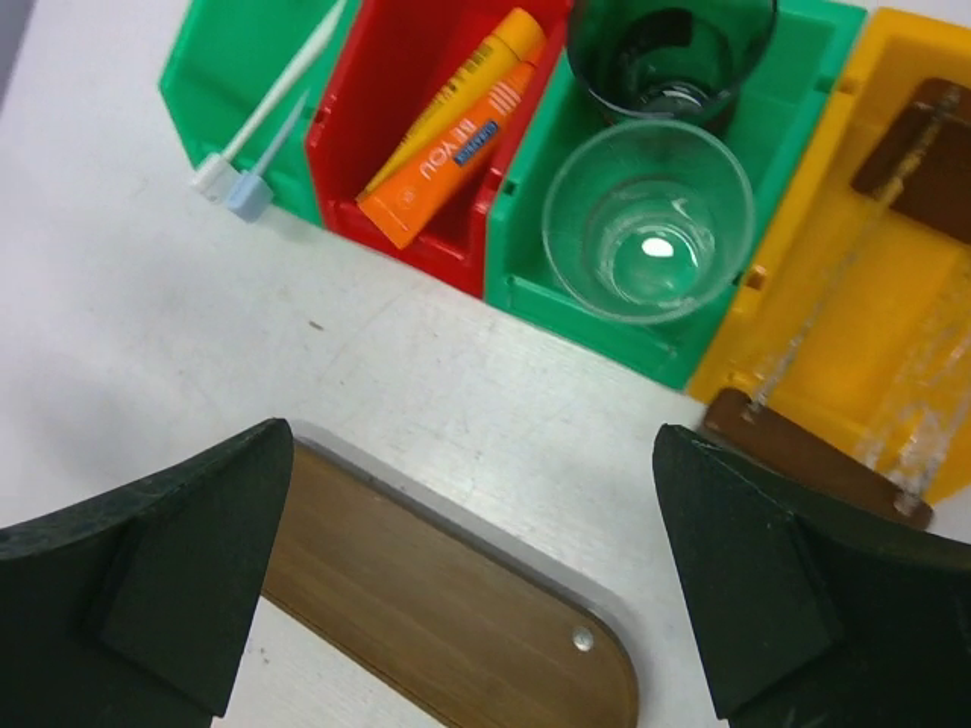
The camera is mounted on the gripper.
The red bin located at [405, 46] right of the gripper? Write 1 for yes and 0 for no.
0

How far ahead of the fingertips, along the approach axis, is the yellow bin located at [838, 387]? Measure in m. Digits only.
0.106

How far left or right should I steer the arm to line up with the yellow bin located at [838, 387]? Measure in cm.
right 18.7

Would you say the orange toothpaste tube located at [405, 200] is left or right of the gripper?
left

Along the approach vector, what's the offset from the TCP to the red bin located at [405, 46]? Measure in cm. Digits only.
29.2

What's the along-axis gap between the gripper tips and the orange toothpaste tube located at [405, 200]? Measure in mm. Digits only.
214

